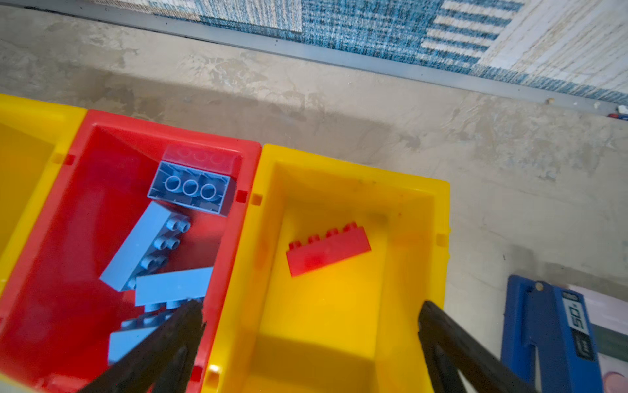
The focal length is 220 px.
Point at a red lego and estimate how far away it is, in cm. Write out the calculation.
Location: (343, 244)
Edge pixels: (288, 261), (366, 234)
Size in pixels = sqrt((366 - 288)^2 + (261 - 234)^2) = 83 px
True size: about 6.2 cm
Depth = focal length * true size / size in pixels = 220 * 6.2 / 83 = 16.4 cm
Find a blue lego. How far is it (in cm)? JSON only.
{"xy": [140, 257], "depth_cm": 16.6}
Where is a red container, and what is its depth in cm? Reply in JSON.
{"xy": [62, 311], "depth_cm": 14.3}
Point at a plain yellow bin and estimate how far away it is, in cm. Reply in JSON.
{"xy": [321, 330], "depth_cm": 18.1}
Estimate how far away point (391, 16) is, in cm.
23.3
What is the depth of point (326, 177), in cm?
14.3
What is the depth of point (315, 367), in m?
0.17
